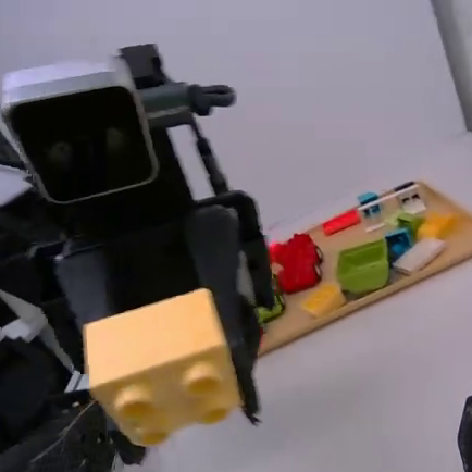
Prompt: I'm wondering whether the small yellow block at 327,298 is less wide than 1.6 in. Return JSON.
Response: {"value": false}

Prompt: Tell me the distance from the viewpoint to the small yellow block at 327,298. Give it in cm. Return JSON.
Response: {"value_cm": 54.7}

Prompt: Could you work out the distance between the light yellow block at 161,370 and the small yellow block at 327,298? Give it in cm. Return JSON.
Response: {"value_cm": 45.5}

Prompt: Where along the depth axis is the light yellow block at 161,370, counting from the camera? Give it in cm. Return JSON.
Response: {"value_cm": 10.1}

